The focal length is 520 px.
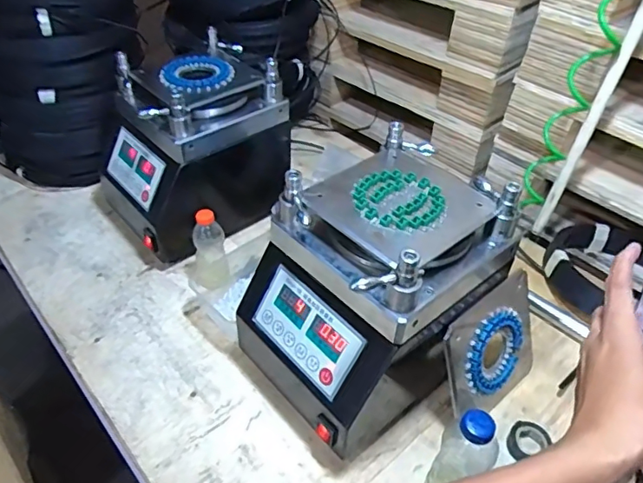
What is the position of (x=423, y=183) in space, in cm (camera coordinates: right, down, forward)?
(12.2, -6.9, 63.1)

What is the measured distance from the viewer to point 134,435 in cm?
66.6

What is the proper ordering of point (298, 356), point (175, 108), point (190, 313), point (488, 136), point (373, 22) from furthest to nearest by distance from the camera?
point (373, 22), point (488, 136), point (190, 313), point (175, 108), point (298, 356)

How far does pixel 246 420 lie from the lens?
2.277ft

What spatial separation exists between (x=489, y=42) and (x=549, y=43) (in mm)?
119

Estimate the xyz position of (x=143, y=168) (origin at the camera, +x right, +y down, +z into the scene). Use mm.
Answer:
(-294, -119, 841)

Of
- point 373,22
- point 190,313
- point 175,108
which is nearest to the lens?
point 175,108

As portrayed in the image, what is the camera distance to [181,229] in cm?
88.2

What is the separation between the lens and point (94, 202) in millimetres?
1021

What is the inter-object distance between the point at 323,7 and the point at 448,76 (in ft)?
1.16

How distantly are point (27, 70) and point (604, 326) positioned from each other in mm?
970

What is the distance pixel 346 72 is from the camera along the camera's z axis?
1.35 m

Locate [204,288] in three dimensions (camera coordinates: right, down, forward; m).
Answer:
(-0.192, 0.078, 0.841)

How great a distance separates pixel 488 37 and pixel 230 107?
1.729 feet

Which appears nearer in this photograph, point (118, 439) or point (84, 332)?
point (118, 439)

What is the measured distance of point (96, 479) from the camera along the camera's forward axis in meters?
1.25

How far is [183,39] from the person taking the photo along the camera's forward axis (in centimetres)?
121.4

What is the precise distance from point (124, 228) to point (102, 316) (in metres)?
0.20

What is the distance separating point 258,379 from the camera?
737 mm

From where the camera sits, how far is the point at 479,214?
23.18 inches

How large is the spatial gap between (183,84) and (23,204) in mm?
467

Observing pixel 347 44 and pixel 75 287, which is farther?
pixel 347 44

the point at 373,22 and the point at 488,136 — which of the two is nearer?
the point at 488,136
